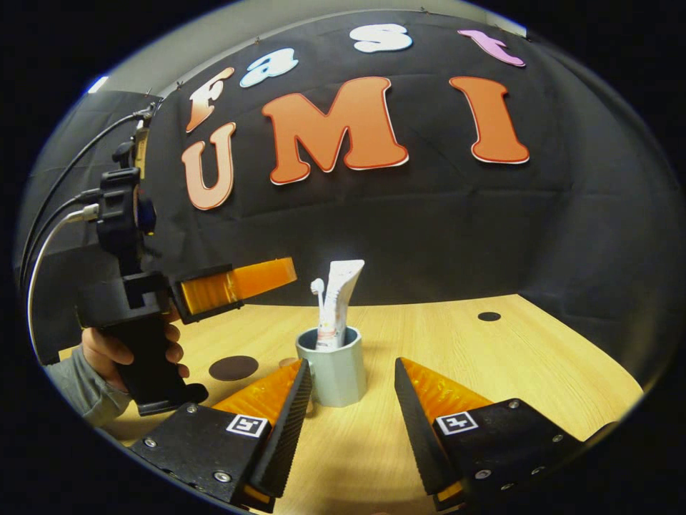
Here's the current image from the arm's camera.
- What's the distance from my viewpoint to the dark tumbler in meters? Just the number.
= dark tumbler not found
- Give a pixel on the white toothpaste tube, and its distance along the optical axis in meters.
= 336,300, 0.271 m
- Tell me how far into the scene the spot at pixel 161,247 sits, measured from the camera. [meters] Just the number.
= 0.695
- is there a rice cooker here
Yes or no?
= no
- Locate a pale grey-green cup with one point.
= 331,370
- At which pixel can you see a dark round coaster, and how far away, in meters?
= 234,368, 0.333 m
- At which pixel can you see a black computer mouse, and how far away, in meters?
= not in frame
